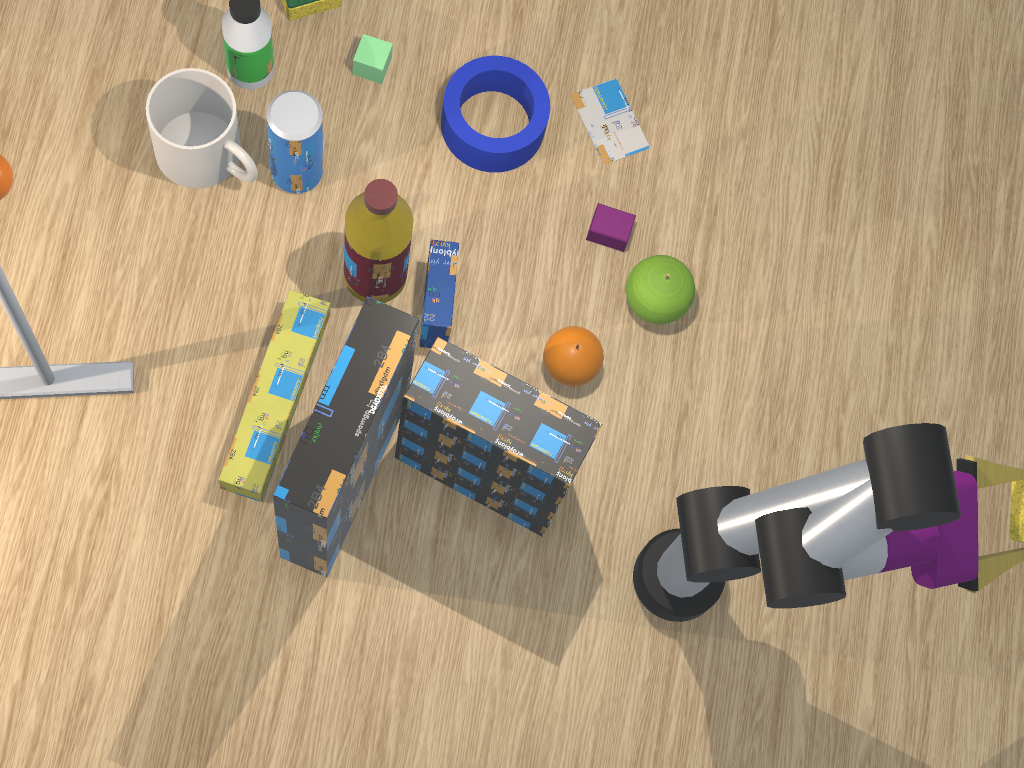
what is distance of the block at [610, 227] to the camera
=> Around 1.79m
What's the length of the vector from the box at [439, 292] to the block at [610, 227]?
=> Around 0.20m
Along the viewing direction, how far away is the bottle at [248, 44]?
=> Around 1.74m
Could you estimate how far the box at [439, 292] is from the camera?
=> Around 1.71m
